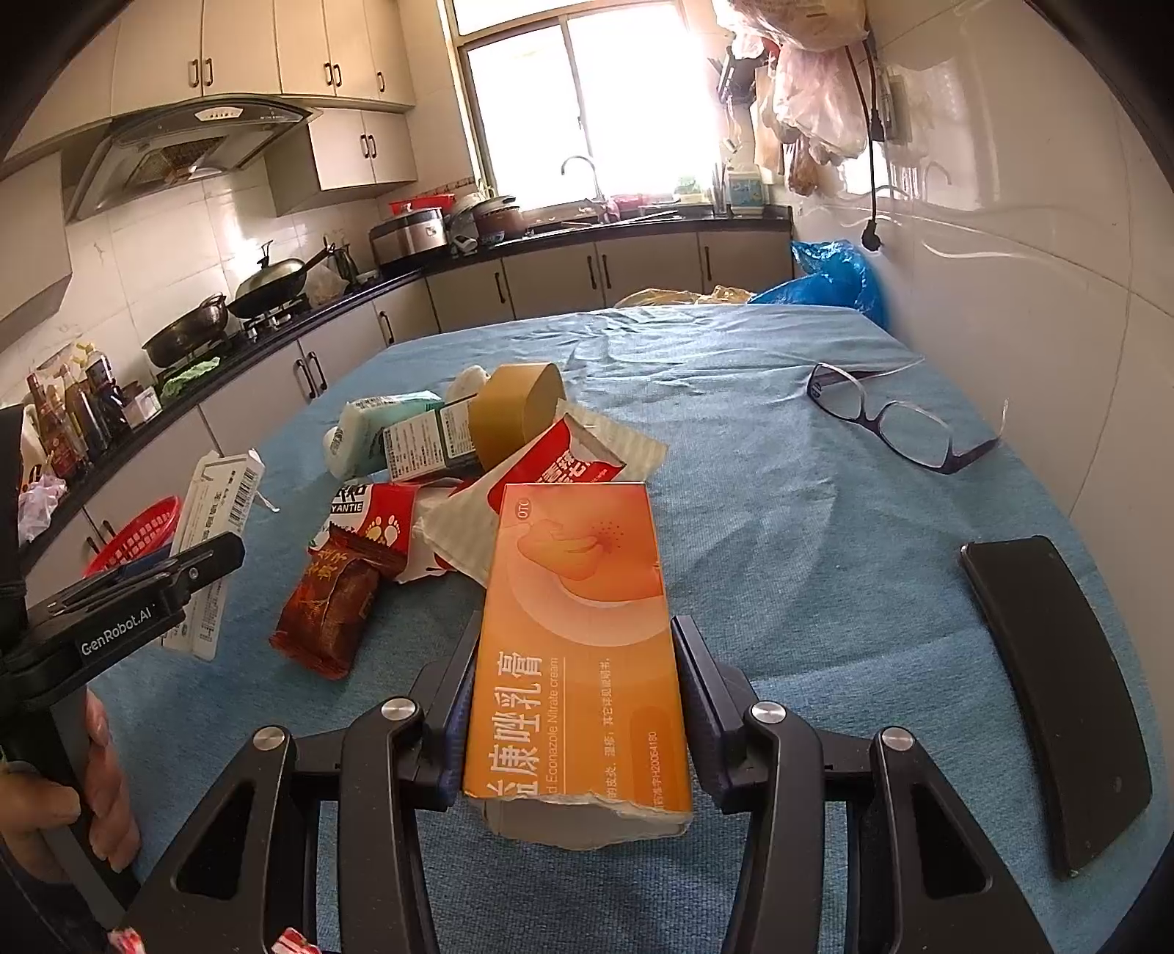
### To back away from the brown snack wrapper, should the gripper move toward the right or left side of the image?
right

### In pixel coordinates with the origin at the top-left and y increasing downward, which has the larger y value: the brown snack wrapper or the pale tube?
the brown snack wrapper

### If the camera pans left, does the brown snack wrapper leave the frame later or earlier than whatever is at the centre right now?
later

